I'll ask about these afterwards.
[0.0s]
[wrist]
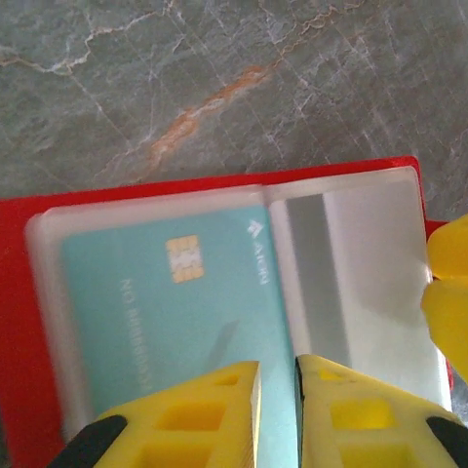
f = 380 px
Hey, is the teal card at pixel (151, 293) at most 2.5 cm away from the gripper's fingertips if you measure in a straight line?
No
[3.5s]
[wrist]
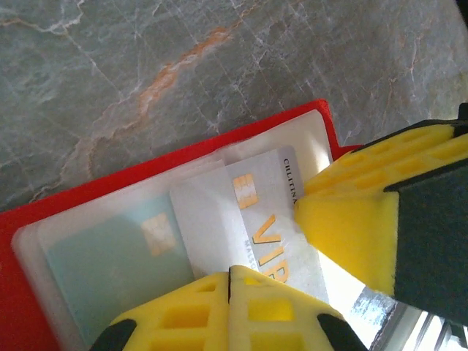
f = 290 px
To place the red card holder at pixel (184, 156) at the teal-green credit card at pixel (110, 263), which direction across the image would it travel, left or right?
left
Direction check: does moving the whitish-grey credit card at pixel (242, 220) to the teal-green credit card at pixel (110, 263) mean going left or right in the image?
left
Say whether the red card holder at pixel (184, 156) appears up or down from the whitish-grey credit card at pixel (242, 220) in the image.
up
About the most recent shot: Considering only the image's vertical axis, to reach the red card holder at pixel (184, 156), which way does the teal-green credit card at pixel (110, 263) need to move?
up
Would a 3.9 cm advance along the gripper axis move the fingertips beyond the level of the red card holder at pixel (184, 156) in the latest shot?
Yes
